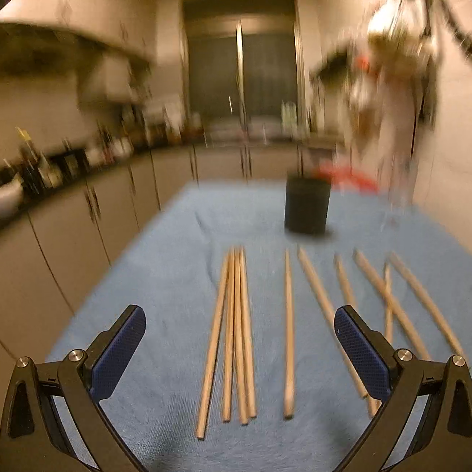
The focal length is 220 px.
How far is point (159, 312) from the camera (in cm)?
22.8
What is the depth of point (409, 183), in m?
0.46
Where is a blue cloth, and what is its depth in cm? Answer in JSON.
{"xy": [168, 272], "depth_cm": 29.3}
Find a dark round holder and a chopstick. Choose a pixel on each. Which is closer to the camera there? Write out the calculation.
Dark round holder: pixel (307, 194), depth: about 33.0 cm
Chopstick: pixel (215, 335), depth: about 20.2 cm
Comparison: 20.2 < 33.0
Answer: chopstick
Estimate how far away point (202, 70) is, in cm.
166.9
